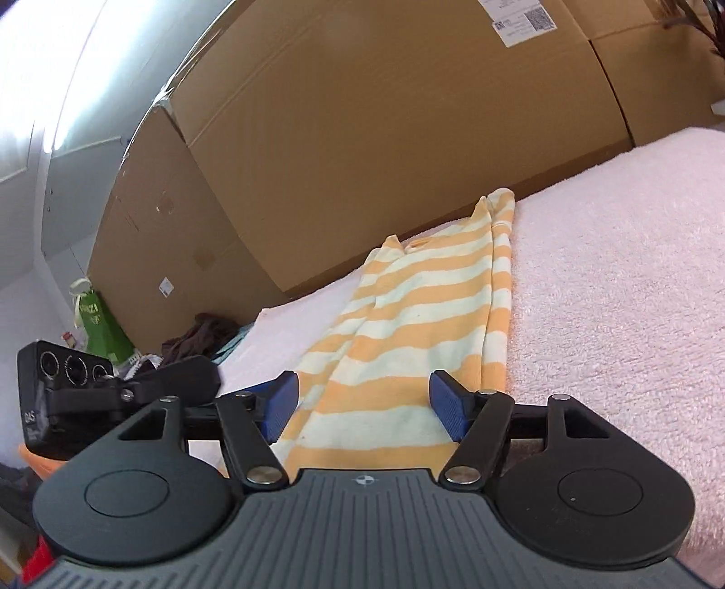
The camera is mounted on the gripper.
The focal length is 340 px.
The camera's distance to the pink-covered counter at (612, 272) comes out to 15 centimetres.
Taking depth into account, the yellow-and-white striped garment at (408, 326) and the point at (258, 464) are 17 centimetres apart.
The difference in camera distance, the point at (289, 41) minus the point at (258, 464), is 32 centimetres.
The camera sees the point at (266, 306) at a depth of 71 centimetres.
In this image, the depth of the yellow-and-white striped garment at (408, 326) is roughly 22 centimetres.
